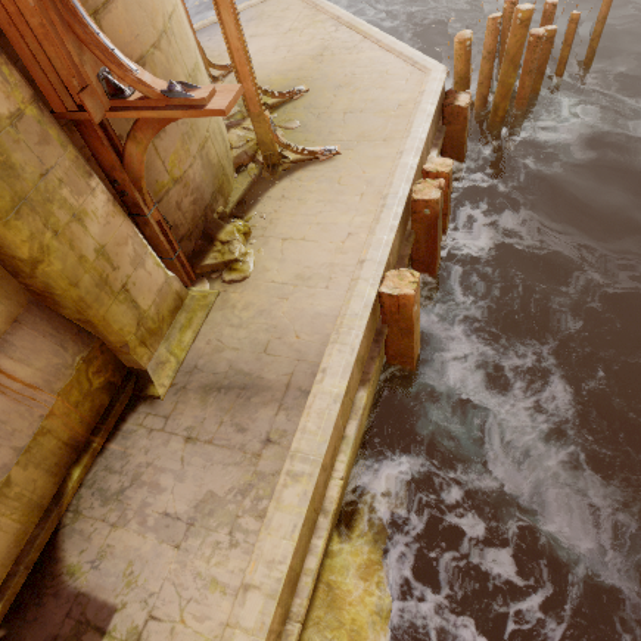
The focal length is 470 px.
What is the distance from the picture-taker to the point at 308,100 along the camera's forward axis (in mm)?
8421

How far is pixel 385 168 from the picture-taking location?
6868 millimetres

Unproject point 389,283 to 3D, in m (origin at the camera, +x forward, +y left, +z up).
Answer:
(5.61, -0.80, 0.41)

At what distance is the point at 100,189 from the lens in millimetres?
4492

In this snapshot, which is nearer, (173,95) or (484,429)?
(173,95)

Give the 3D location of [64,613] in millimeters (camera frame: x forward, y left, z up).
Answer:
(3827, 2227, -2551)

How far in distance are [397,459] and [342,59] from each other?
7199mm

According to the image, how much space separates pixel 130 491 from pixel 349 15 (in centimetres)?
995

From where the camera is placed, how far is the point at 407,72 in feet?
27.5

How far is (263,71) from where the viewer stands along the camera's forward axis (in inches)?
371

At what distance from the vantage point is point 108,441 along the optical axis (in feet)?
15.9

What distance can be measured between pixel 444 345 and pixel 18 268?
597 centimetres

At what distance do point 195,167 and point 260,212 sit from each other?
1069 mm

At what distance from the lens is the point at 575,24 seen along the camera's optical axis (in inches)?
375

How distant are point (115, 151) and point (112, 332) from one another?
178 cm

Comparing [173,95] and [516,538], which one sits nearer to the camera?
[173,95]

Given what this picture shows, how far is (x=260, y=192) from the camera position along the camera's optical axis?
6.93 m

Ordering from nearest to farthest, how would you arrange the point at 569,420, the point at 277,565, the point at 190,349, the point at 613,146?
the point at 277,565, the point at 190,349, the point at 569,420, the point at 613,146

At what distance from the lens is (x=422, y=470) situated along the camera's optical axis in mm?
6506

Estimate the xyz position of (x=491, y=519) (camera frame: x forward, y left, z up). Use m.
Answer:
(5.96, -2.20, -2.59)

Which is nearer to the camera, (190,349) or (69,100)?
(69,100)

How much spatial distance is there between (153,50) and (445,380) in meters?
5.72

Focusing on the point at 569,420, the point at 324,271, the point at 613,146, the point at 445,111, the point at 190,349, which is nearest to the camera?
the point at 190,349
